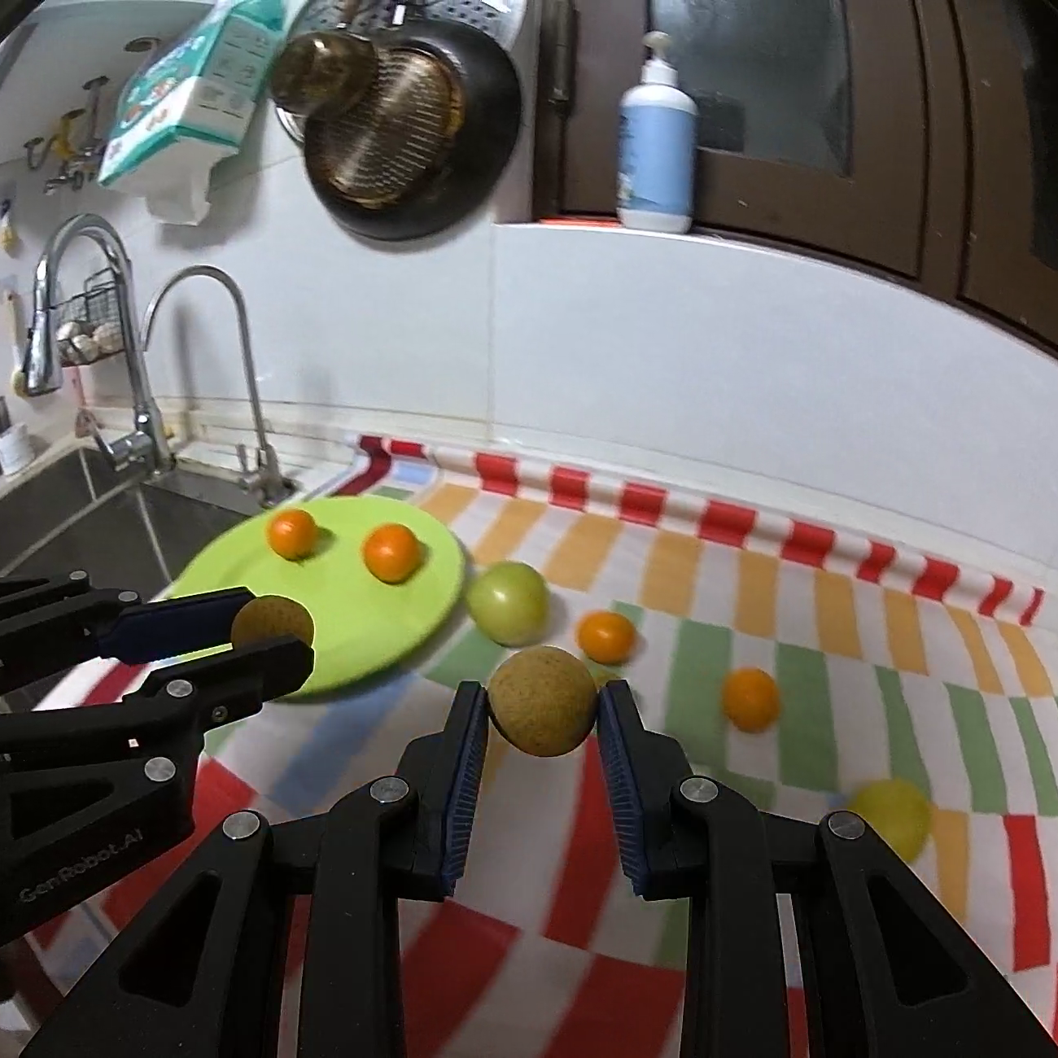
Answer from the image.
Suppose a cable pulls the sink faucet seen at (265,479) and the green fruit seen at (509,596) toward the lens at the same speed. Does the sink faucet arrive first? No.
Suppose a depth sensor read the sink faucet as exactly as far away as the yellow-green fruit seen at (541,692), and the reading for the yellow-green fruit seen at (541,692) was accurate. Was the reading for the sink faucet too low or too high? Too low.
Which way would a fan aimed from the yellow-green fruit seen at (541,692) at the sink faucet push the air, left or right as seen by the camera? Left.
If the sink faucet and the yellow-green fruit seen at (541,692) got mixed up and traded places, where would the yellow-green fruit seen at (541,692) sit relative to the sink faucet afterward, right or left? Left.
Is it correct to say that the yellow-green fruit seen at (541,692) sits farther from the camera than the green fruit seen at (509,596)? No.
